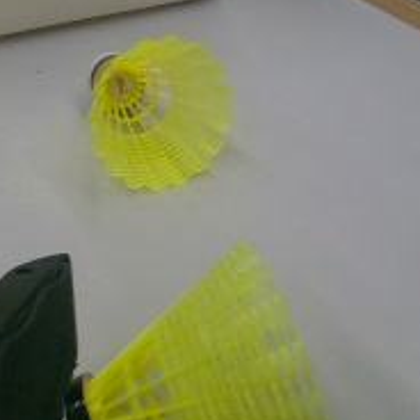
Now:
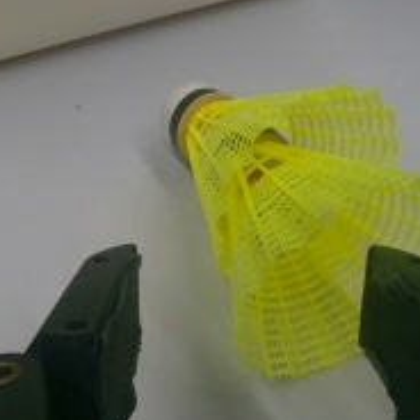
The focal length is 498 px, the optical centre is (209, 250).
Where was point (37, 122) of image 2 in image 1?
[8, 80]
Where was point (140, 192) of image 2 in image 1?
[80, 125]
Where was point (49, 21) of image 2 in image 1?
[19, 12]
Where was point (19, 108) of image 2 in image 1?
out of view
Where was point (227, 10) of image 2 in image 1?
[157, 13]
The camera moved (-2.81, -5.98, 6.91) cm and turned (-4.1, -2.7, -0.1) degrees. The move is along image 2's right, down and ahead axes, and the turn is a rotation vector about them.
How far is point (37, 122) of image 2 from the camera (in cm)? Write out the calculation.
Match in image 1: (8, 80)
Lens distortion: small
With the camera's turn undone = (8, 80) rotated by (4.1, 2.7, 0.1) degrees = (30, 42)
Parallax in y = 42 − 122 = -80 px
Pixels from centre = 42 − 250 = -208 px
Depth = (focal length × move down − pixels from centre × move ahead) / parallax = (498 × (-5.98) − (-208) × 6.91) / (-80) = (-2978.04 − (-1437.28)) / (-80) = -1540.76 / (-80) = 19.3 cm
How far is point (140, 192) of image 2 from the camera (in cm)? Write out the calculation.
Match in image 1: (80, 125)
Lens distortion: small
With the camera's turn undone = (80, 125) rotated by (4.1, 2.7, 0.1) degrees = (103, 88)
Parallax in y = 88 − 192 = -104 px
Pixels from centre = 88 − 250 = -162 px
Depth = (focal length × move down − pixels from centre × move ahead) / parallax = (498 × (-5.98) − (-162) × 6.91) / (-104) = (-2978.04 − (-1119.42)) / (-104) = -1858.62 / (-104) = 17.9 cm
